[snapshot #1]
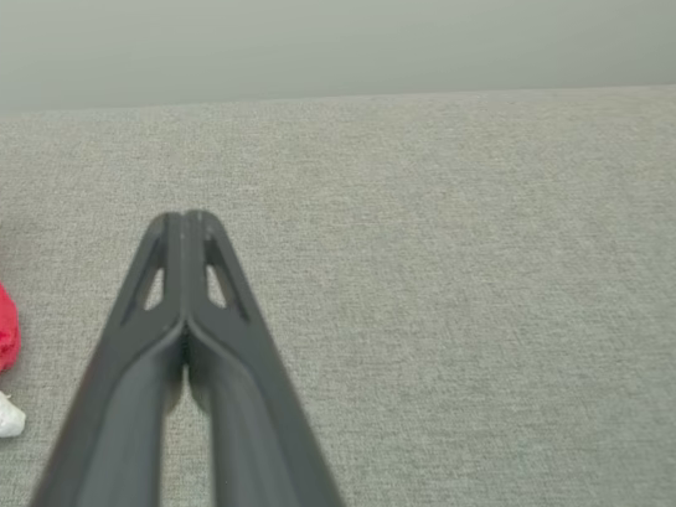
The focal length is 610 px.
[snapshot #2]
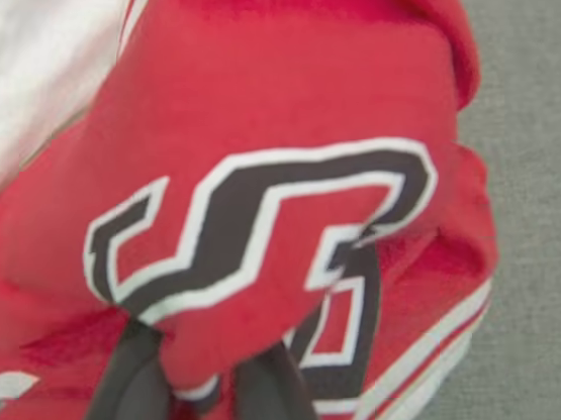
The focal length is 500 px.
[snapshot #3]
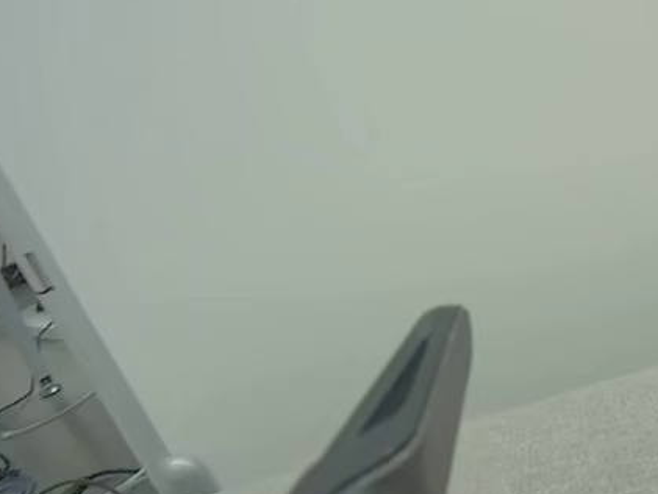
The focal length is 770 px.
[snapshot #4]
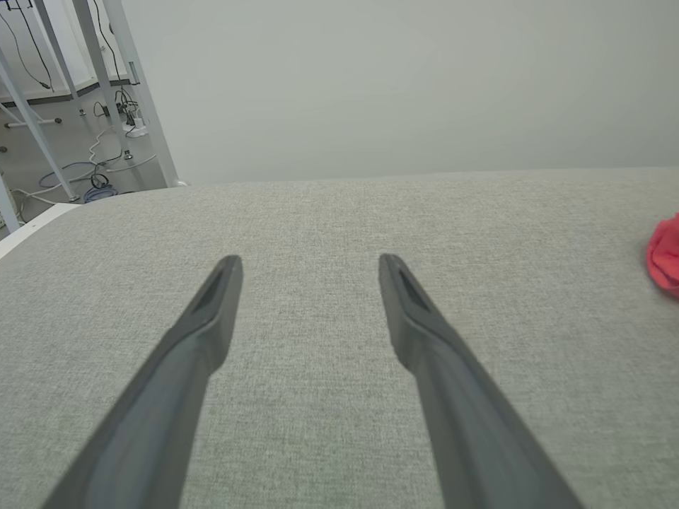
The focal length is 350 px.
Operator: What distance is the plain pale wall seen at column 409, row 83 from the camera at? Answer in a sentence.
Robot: It's roughly 21 inches from the lens.
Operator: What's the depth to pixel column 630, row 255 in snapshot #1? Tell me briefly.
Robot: Around 14 inches.
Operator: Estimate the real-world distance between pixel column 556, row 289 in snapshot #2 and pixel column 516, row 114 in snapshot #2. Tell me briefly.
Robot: roughly 3 inches
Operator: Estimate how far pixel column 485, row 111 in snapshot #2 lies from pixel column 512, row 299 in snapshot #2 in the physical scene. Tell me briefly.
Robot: Looks like 3 inches.
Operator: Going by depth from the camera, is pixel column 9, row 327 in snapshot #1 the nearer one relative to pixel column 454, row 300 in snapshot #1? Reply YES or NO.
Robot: YES
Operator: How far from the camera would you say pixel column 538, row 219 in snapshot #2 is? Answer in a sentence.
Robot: I'd estimate 8 inches.
